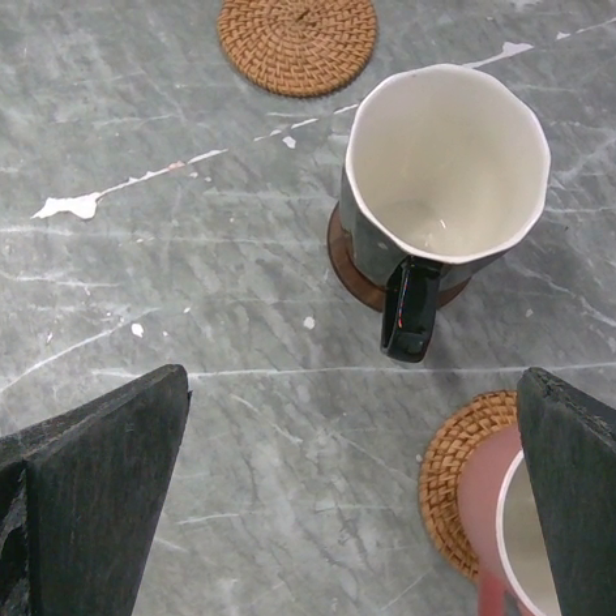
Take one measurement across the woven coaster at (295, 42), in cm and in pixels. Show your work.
True span ≈ 9.4 cm
Edges: (222, 48), (372, 48)
Span in pixels = 372 − 222 = 150 px
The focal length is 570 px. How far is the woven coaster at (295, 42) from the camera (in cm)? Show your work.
Distance = focal length × true span ÷ span in pixels = 570 × 9.4 ÷ 150 = 35.7 cm
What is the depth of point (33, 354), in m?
0.305
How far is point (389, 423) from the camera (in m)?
0.318
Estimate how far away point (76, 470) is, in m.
0.095
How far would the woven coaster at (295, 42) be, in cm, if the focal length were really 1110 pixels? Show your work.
Distance = focal length × true span ÷ span in pixels = 1110 × 9.4 ÷ 150 = 69.6 cm
